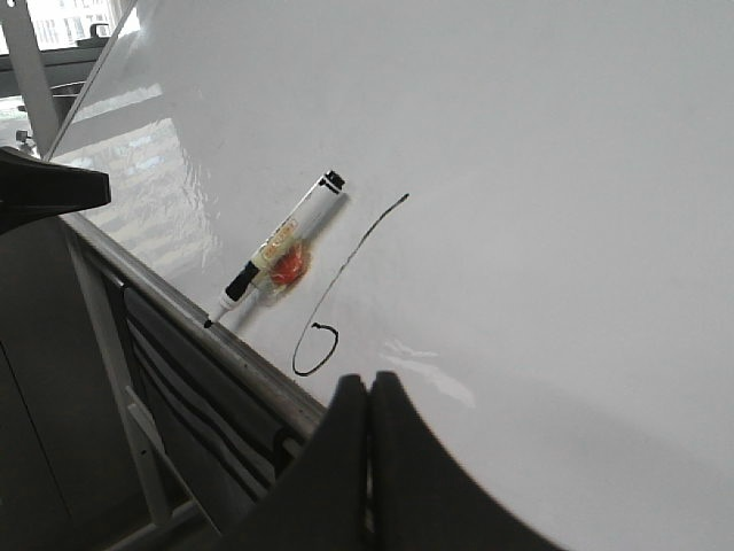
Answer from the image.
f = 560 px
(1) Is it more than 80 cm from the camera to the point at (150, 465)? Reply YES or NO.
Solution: YES
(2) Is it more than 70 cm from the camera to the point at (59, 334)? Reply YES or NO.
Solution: YES
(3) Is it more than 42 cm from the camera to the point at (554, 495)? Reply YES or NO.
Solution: NO
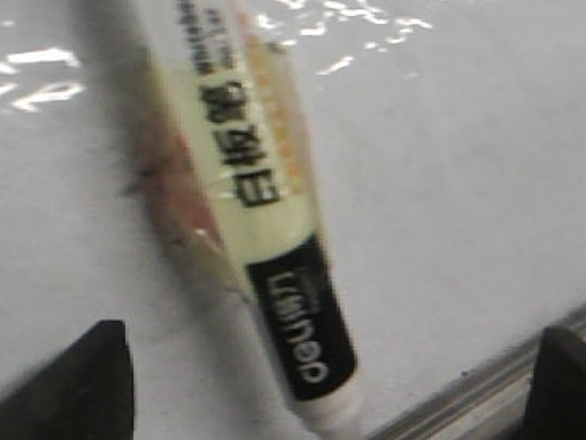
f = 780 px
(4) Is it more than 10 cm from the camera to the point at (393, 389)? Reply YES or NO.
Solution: YES
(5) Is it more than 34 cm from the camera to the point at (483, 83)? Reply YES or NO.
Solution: NO
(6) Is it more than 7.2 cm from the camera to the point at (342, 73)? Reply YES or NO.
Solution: YES
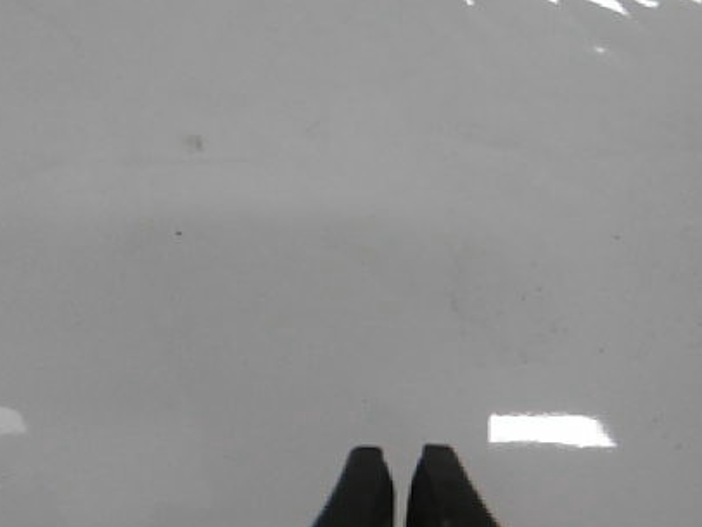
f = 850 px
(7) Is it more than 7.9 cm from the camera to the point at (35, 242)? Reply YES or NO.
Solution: YES
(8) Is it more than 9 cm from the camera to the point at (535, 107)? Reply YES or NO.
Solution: YES
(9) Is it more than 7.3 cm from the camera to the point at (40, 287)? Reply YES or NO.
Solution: YES
